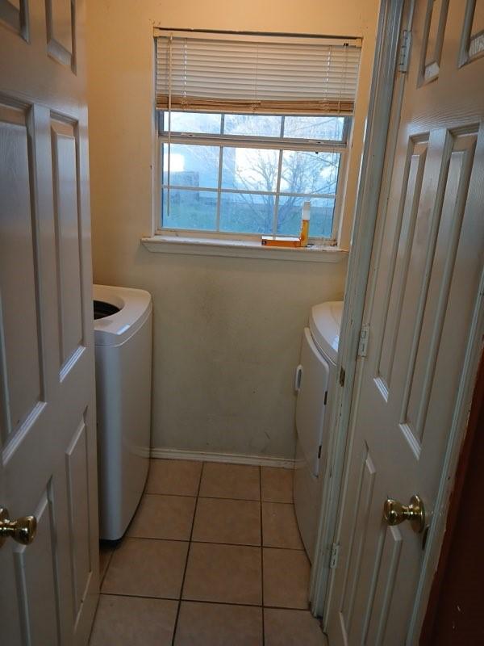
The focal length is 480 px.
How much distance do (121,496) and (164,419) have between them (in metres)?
0.63

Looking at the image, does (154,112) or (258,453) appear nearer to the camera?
(154,112)

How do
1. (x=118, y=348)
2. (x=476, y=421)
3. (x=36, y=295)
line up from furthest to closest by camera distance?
1. (x=118, y=348)
2. (x=36, y=295)
3. (x=476, y=421)

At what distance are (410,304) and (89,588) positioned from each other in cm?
133

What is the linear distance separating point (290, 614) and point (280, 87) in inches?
80.7

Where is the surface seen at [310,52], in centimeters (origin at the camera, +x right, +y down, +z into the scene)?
(28, -111, 198)

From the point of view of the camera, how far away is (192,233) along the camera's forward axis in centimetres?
230

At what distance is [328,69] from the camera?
2004 millimetres

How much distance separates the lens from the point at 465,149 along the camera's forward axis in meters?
0.79

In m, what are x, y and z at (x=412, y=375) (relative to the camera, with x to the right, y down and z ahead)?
(0.34, 0.10, 0.96)

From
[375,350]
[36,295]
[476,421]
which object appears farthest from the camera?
[375,350]

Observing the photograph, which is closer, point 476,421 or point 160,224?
point 476,421

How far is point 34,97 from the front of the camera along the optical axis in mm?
888

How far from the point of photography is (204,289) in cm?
227

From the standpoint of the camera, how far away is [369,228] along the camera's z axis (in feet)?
4.25

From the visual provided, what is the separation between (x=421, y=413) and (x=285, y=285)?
1395 millimetres

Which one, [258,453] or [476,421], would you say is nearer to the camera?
[476,421]

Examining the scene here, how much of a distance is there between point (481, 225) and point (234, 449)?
6.67 ft

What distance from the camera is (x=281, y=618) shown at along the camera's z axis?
5.54ft

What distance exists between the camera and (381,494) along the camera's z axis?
1.12 meters

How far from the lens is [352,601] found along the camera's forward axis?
1.33 meters

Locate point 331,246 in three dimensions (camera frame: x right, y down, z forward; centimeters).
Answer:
(42, -36, 226)

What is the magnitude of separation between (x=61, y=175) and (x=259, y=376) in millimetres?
1528
